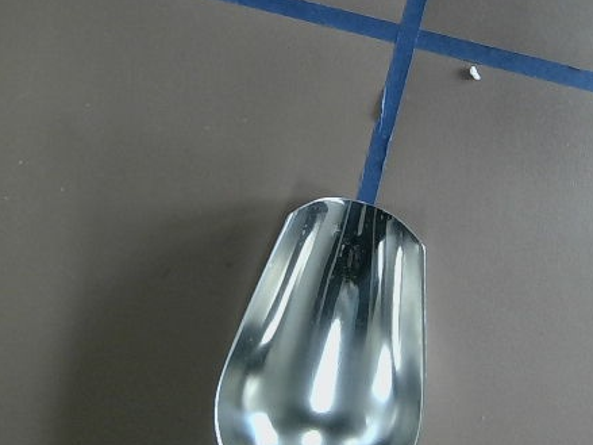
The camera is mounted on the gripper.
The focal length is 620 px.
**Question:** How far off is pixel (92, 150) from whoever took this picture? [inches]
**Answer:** 13.1 in

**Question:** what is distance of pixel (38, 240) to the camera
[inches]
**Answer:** 13.3 in

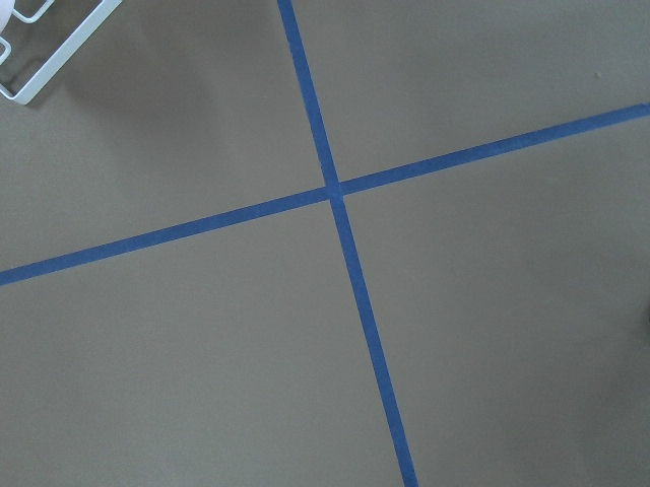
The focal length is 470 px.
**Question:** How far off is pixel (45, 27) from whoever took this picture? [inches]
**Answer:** 13.5 in

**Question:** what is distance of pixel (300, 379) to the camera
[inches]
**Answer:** 13.7 in

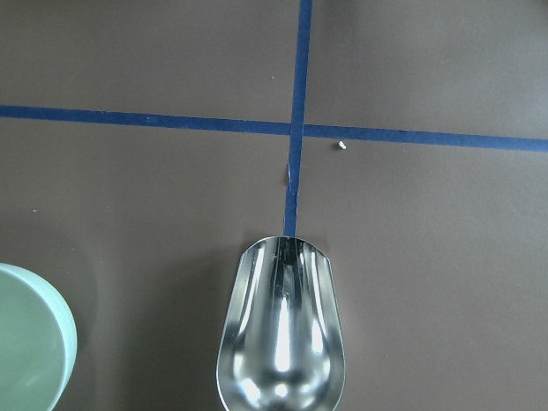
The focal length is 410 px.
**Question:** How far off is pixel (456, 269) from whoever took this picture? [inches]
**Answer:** 13.6 in

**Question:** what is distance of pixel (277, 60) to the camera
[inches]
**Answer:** 13.3 in

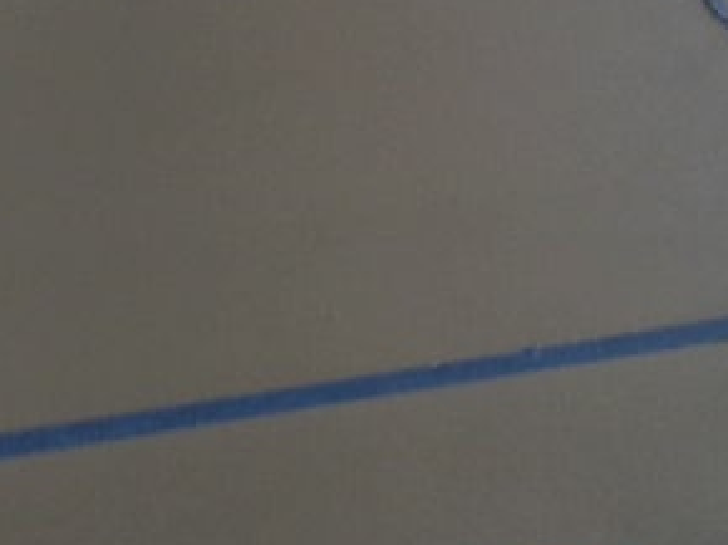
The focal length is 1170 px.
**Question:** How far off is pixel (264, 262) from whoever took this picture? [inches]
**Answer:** 14.8 in

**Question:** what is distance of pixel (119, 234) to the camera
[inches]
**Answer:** 15.4 in

